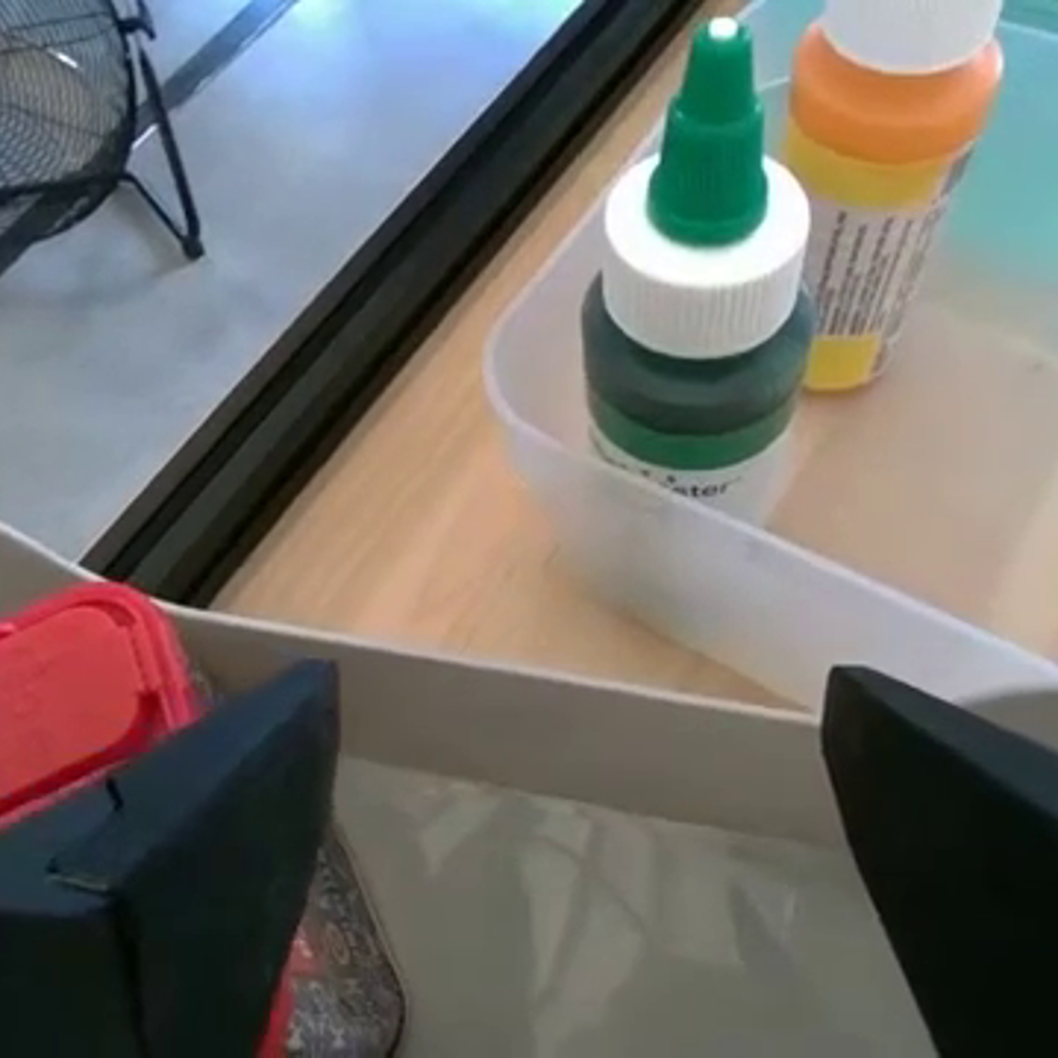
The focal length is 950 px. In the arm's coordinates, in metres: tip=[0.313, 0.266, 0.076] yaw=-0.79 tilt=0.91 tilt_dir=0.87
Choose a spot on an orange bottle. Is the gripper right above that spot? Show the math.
Orange bottle: pixel (891, 177)
Spot straight below the gripper: (595, 866)
Gap right in the picture ≈ 0.060 m
Gap up in the picture ≈ 0.100 m
Picture right, in the arm's axes = (cos(yaw), sin(yaw)) = (cos(-0.79), sin(-0.79)) = (0.704, -0.710)
Picture up, in the arm's axes = (-sin(yaw), cos(yaw)) = (0.710, 0.704)
Move = gap right × picture right + gap up × picture up = 0.060 × (0.704, -0.710) + 0.100 × (0.710, 0.704) = (0.113, 0.028) m
New position = tip + move = (0.313, 0.266) + (0.113, 0.028) = (0.426, 0.294) m
Distance to move = √(0.113² + 0.028²) = 0.116 m
Lined up (within 0.02 m)? 0.116 ≥ 0.02, so no
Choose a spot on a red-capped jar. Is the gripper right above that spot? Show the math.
Red-capped jar: pixel (13, 733)
Spot straight below the gripper: (595, 866)
Gap right in the picture ≈ -0.067 m
Gap up in the picture ≈ -0.002 m
Picture right, in the arm's axes = (cos(yaw), sin(yaw)) = (cos(-0.79), sin(-0.79)) = (0.704, -0.710)
Picture up, in the arm's axes = (-sin(yaw), cos(yaw)) = (0.710, 0.704)
Move = gap right × picture right + gap up × picture up = -0.067 × (0.704, -0.710) + (-0.002) × (0.710, 0.704) = (-0.049, 0.046) m
New position = tip + move = (0.313, 0.266) + (-0.049, 0.046) = (0.264, 0.312) m
Distance to move = √((-0.049)² + 0.046²) = 0.067 m
Lined up (within 0.02 m)? 0.067 ≥ 0.02, so no
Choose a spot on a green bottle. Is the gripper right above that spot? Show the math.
Green bottle: pixel (697, 295)
Spot straight below the gripper: (595, 866)
Gap right in the picture ≈ 0.018 m
Gap up in the picture ≈ 0.048 m
Picture right, in the arm's axes = (cos(yaw), sin(yaw)) = (cos(-0.79), sin(-0.79)) = (0.704, -0.710)
Picture up, in the arm's axes = (-sin(yaw), cos(yaw)) = (0.710, 0.704)
Move = gap right × picture right + gap up × picture up = 0.018 × (0.704, -0.710) + 0.048 × (0.710, 0.704) = (0.047, 0.021) m
New position = tip + move = (0.313, 0.266) + (0.047, 0.021) = (0.360, 0.287) m
Distance to move = √(0.047² + 0.021²) = 0.051 m
Lined up (within 0.02 m)? 0.051 ≥ 0.02, so no
